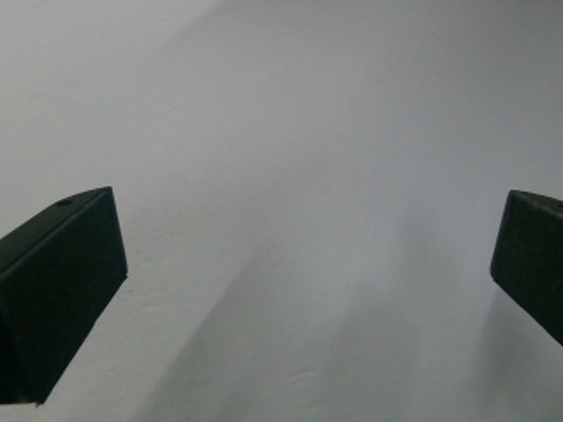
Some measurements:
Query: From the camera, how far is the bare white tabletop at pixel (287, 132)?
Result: 16.7 cm
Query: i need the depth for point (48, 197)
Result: 16.3 cm
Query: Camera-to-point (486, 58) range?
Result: 17.8 cm
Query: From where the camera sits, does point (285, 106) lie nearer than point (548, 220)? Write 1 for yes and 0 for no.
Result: 0
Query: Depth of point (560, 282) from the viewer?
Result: 6.1 cm
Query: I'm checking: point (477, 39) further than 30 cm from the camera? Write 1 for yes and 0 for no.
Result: 0
